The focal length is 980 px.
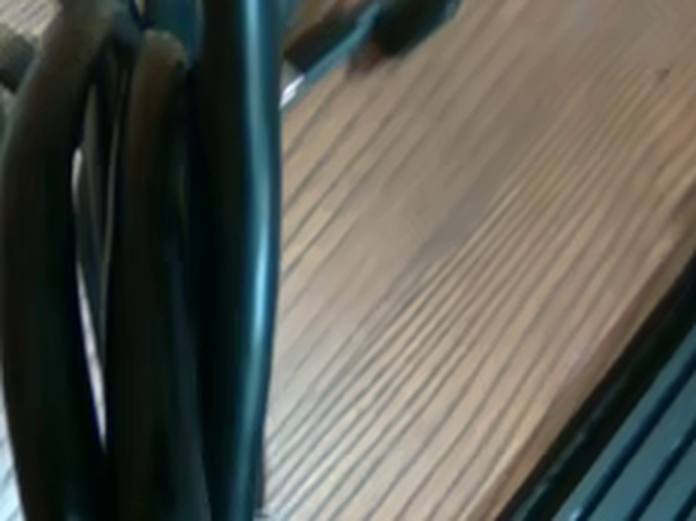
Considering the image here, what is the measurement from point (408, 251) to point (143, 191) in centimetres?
24.3

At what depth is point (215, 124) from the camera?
7.5 centimetres

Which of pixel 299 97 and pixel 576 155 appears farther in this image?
pixel 576 155

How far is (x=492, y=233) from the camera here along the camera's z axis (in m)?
0.335

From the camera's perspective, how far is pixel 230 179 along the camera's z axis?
75mm

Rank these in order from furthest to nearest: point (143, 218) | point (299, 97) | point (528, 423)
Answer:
point (528, 423) → point (299, 97) → point (143, 218)

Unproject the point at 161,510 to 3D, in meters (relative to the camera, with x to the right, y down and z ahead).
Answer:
(-0.013, 0.017, 0.067)

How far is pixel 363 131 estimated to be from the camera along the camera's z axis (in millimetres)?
300

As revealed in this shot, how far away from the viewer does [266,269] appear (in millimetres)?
76

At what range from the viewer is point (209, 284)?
0.074 m

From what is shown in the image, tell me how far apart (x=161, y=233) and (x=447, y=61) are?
0.255 metres

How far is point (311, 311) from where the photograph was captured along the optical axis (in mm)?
295

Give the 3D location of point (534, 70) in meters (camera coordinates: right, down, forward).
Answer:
(0.061, -0.064, 0.339)

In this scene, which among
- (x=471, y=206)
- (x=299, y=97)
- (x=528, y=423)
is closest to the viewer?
(x=299, y=97)

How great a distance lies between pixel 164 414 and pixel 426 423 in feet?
0.862

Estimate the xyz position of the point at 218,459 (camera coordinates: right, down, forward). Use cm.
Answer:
(-1.0, 1.5, 7.4)

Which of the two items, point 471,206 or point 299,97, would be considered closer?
point 299,97

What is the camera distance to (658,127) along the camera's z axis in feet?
1.244

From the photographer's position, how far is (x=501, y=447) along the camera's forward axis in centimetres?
34.7

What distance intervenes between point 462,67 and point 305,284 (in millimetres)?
89

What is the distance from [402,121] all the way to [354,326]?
0.065 meters

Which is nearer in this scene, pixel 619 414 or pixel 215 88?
pixel 215 88
